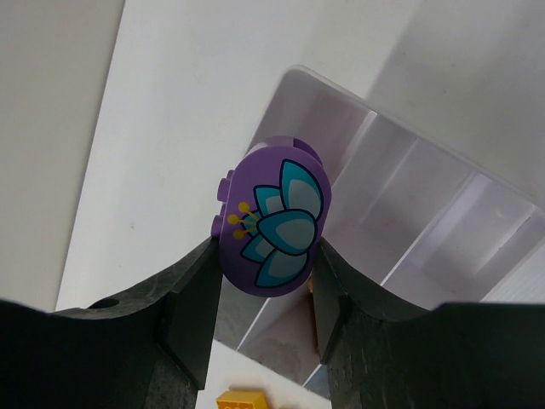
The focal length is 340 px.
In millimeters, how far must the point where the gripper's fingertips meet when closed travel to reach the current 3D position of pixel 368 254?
131

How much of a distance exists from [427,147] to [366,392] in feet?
0.74

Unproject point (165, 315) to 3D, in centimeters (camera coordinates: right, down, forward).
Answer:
(-2.6, 2.6, 7.7)

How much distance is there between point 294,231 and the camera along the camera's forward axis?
12.5 cm

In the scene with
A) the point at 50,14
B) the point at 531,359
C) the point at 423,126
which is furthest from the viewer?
the point at 50,14

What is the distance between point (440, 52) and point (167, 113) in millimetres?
312

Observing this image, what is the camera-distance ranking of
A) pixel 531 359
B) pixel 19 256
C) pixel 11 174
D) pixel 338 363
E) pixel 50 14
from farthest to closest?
pixel 19 256 > pixel 11 174 > pixel 50 14 > pixel 338 363 > pixel 531 359

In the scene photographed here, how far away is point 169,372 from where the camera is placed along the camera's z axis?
0.08 m

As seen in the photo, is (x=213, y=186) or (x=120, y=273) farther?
(x=120, y=273)

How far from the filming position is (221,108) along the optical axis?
1.206 feet

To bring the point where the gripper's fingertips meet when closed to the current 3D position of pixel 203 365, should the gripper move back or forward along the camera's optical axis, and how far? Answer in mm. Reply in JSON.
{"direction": "back", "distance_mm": 36}

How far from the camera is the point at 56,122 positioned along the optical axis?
466mm

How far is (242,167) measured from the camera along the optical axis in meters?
0.12

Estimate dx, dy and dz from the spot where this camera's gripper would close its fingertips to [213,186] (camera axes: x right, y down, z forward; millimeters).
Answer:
(-72, -37, 240)

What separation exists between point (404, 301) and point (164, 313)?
0.185 feet

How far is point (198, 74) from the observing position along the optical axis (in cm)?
38.0

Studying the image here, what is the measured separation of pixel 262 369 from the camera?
1.259 feet

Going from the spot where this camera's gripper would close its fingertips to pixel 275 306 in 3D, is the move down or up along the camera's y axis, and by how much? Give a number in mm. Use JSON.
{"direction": "down", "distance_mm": 57}

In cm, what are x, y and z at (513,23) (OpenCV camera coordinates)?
(15.5, -11.9, 22.0)

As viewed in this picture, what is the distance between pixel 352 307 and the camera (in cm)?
7.5

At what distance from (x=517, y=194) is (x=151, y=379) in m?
0.25

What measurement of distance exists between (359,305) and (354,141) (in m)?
0.23

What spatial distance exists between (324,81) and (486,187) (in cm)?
15.3

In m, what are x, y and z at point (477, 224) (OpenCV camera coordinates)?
(0.145, 0.017, 0.244)

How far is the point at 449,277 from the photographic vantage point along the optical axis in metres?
0.26

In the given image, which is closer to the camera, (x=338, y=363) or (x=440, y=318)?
(x=440, y=318)
